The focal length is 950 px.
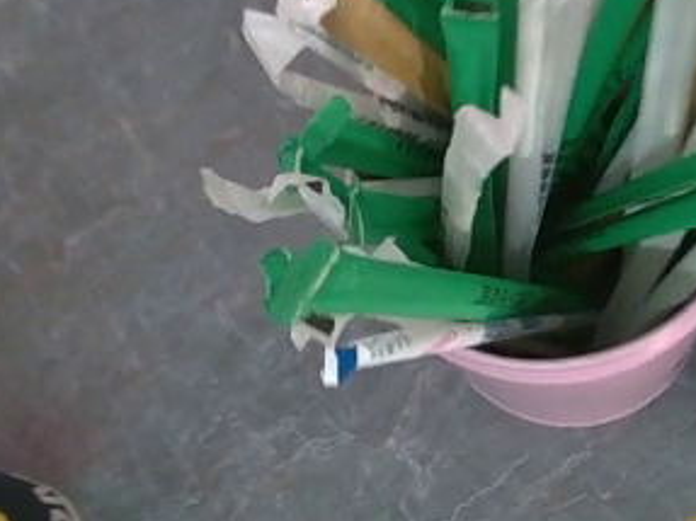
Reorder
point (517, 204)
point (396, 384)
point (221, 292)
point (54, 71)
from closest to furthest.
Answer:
point (517, 204) → point (396, 384) → point (221, 292) → point (54, 71)

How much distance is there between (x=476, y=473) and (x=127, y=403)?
0.158 meters

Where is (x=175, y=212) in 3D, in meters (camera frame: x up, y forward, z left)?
(0.023, 0.445, 0.081)

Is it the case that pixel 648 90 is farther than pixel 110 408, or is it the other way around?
pixel 110 408

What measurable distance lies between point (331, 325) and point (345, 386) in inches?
8.75

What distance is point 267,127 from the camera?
17.43 inches

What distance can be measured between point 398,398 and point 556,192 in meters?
0.147

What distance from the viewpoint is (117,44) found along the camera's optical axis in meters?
0.477

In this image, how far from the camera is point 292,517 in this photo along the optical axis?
39.7cm

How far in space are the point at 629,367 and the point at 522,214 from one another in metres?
0.048

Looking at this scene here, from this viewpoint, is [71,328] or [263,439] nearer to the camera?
[263,439]

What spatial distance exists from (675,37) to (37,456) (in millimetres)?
339

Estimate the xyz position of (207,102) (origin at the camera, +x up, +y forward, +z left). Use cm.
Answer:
(7.6, 45.5, 6.8)

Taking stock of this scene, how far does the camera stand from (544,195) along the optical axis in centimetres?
25.6

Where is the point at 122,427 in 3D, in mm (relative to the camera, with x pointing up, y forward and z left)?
(-74, 426, 100)

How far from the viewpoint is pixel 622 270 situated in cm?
28.5

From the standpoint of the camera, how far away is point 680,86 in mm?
217

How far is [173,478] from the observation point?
0.414 m

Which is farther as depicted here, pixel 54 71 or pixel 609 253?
pixel 54 71

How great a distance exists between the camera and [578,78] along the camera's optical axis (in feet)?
0.750

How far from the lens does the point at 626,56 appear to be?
0.780ft

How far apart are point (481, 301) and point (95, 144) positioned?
0.981 feet

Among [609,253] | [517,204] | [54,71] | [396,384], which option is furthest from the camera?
[54,71]
